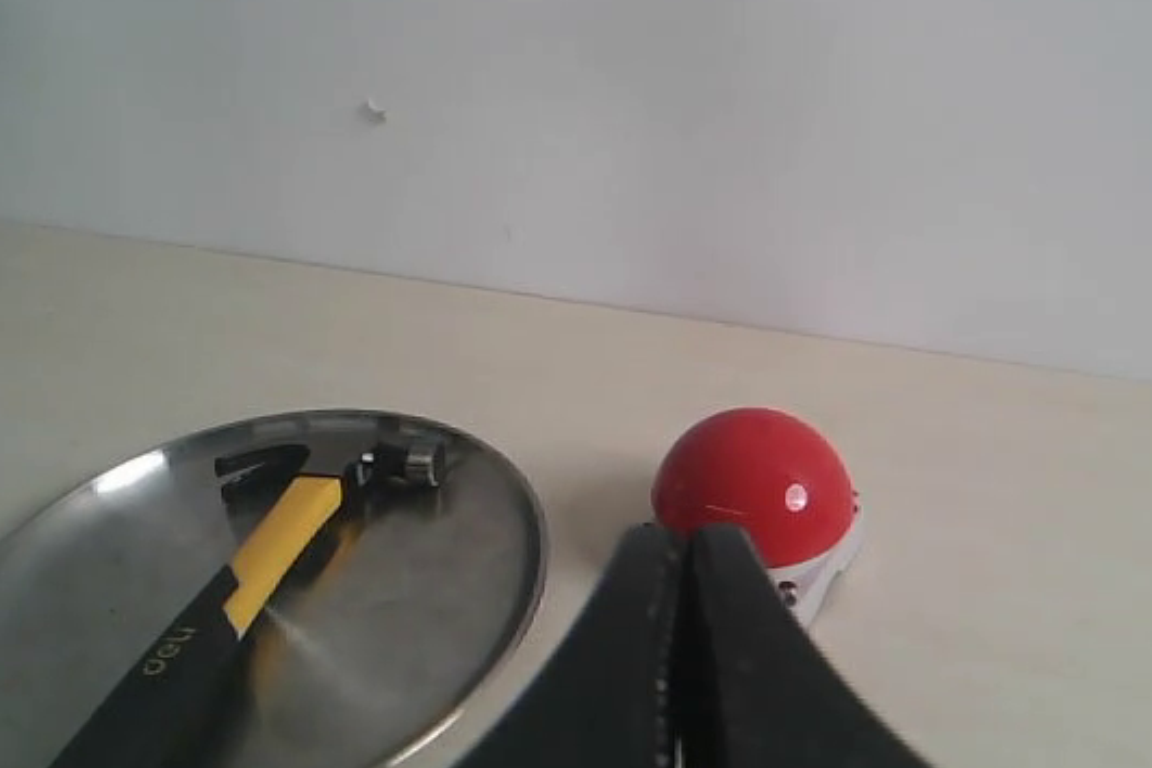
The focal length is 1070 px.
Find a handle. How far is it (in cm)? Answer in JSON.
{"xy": [148, 708], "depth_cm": 39.3}
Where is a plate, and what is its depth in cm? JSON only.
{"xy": [413, 593], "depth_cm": 49.1}
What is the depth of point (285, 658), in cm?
45.7
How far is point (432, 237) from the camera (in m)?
0.749
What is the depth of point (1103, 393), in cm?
63.2
